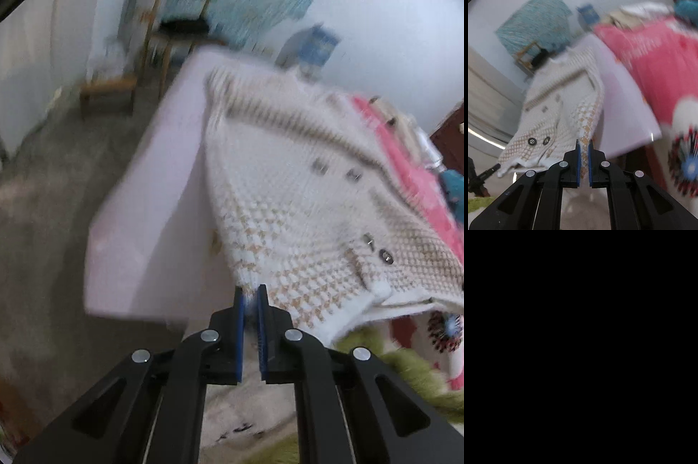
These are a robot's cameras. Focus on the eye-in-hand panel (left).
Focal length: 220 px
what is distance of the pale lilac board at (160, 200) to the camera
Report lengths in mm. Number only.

235

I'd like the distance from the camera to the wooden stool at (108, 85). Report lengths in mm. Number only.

726

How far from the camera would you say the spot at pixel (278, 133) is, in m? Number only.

0.329

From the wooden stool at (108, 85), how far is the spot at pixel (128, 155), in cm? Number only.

39.8

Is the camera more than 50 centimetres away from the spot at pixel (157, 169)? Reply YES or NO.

NO.

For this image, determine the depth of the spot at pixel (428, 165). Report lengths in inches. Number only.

25.3

